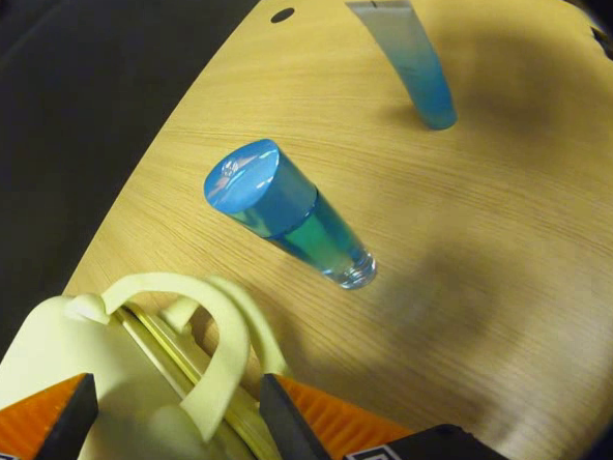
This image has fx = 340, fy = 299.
Q: how far is the point at (113, 446) from the point at (109, 45) in real life
Report lengths in centimetres. Roughly is fine. Tell me briefly.
A: 53 centimetres
Q: how far is the point at (175, 327) from the point at (76, 318) in real life
Report lengths in centimetres. Roughly is fine. Tell me briefly.
A: 8 centimetres
Q: how far is the point at (94, 23) from the point at (91, 50) in real life
Report lengths in centimetres. Roughly is fine. Tell me briefly.
A: 5 centimetres
